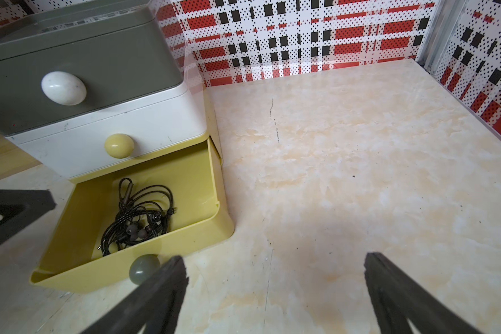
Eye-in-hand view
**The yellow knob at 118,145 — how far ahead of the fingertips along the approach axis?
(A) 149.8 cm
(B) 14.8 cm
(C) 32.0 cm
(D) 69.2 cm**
B

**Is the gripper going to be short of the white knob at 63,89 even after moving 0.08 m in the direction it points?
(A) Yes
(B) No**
A

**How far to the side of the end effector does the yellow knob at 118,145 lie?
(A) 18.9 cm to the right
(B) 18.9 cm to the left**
B

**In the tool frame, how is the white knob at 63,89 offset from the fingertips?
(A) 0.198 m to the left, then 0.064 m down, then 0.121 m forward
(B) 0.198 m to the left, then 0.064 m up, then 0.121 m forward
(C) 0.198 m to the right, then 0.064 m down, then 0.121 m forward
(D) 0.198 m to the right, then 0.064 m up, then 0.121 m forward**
B

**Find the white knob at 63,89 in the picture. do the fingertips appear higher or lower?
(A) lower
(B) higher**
A

